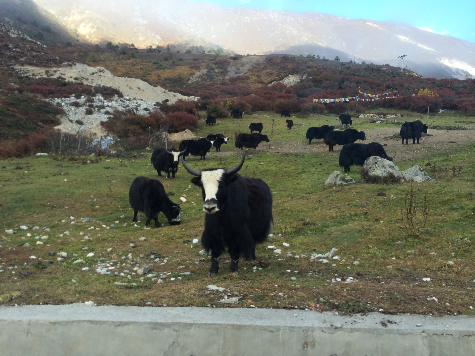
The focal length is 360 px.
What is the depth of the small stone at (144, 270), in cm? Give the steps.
Edges: (136, 273), (151, 266)
True size: about 23.2 cm
Size in pixels = sqrt((151 - 136)^2 + (273 - 266)^2) = 17 px
Distance from the camera = focal length * true size / size in pixels = 360 * 23.2 / 17 = 491.3 cm
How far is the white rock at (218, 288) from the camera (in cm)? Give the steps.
Edges: (206, 286), (229, 290)
True size: about 25.8 cm
Size in pixels = sqrt((229 - 206)^2 + (290 - 286)^2) = 23 px
Distance from the camera = focal length * true size / size in pixels = 360 * 25.8 / 23 = 403.8 cm
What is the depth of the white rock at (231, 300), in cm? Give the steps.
Edges: (218, 301), (240, 298)
True size: about 23.8 cm
Size in pixels = sqrt((240 - 218)^2 + (301 - 298)^2) = 22 px
Distance from the camera = focal length * true size / size in pixels = 360 * 23.8 / 22 = 389.5 cm
